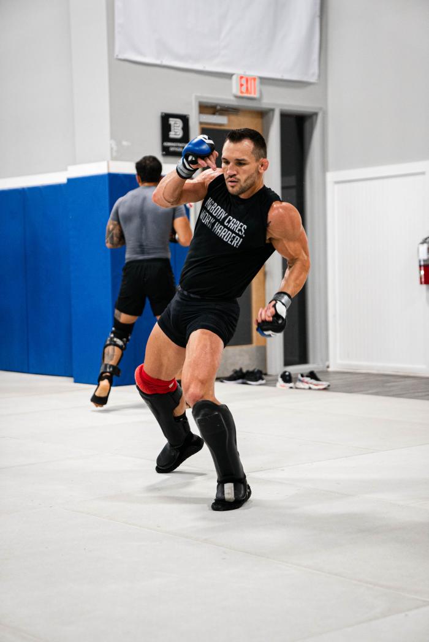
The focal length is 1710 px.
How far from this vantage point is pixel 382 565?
6458 mm

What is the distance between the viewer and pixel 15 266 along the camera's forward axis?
2031cm

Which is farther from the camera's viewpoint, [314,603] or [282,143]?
[282,143]

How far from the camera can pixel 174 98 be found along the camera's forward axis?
18.2 metres

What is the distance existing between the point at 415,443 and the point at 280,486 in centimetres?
238

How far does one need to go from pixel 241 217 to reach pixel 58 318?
1097 centimetres

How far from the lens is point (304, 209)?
20595 mm

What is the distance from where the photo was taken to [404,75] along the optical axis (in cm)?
1874

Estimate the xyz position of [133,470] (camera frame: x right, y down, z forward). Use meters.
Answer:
(-0.47, 0.86, 9.89)

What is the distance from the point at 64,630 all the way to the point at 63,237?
13937 millimetres

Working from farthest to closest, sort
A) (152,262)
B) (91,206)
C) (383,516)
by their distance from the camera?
1. (91,206)
2. (152,262)
3. (383,516)

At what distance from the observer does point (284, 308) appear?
27.0 ft

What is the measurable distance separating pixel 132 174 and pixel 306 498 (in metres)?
9.44

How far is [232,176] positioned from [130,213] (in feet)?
20.3

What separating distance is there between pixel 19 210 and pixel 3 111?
139cm

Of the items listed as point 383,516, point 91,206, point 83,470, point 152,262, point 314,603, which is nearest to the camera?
point 314,603

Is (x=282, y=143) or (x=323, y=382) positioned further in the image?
(x=282, y=143)

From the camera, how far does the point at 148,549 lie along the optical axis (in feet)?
22.8

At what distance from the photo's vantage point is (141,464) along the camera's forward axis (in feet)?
33.5

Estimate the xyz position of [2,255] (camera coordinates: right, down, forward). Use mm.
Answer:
(-2575, -792, 20696)

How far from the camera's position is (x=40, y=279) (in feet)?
64.8

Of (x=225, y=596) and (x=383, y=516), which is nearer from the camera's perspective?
(x=225, y=596)

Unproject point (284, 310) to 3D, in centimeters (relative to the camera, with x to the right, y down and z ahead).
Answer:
(33, -5, 820)
